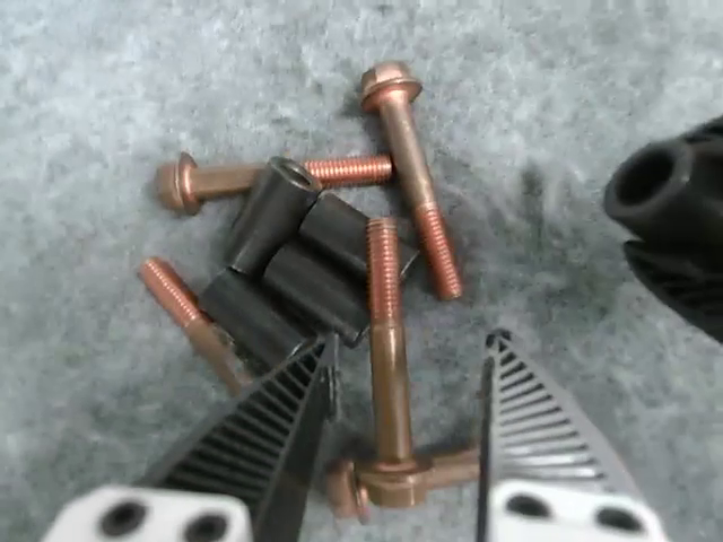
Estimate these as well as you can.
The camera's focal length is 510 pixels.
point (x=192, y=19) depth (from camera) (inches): 7.1
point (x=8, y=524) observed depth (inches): 6.5
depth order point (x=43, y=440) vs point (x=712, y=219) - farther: point (x=43, y=440)
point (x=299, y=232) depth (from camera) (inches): 6.0
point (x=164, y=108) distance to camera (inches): 7.0
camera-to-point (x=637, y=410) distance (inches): 5.6
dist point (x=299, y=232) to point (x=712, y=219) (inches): 4.0
